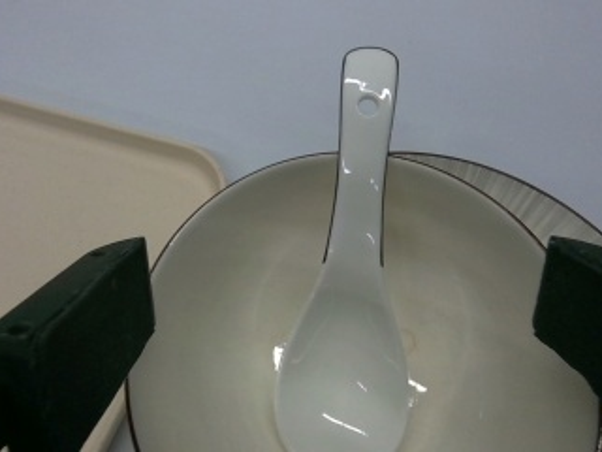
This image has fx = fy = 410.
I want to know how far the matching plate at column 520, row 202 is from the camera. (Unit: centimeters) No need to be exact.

17 centimeters

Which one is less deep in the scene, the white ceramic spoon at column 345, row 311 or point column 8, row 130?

The white ceramic spoon at column 345, row 311

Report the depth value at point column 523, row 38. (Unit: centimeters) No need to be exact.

27 centimeters

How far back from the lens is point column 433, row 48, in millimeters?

266 millimeters

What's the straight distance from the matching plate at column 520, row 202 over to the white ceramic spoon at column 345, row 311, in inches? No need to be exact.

4 inches

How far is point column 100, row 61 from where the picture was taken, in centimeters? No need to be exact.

27 centimeters

